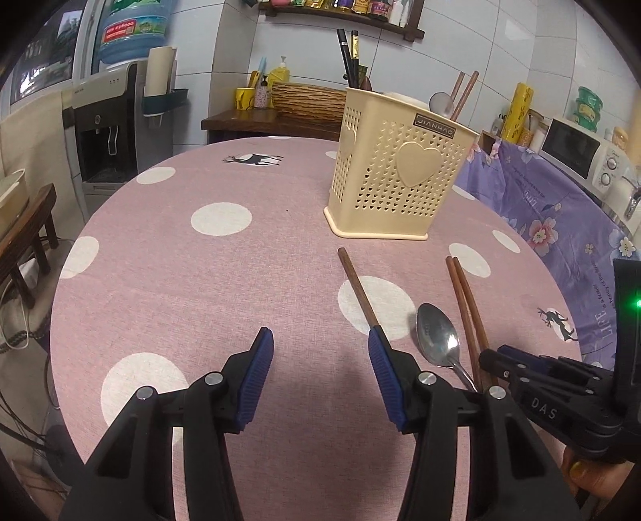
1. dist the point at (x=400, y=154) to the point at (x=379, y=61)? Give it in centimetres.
109.9
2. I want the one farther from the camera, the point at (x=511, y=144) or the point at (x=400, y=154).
point at (x=511, y=144)
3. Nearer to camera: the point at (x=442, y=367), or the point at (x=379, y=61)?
point at (x=442, y=367)
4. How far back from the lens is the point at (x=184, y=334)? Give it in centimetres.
14.8
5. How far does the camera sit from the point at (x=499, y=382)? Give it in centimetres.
15.5
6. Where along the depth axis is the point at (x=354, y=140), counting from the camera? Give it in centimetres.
20.1
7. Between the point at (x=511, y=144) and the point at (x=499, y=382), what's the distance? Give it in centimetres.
118.3
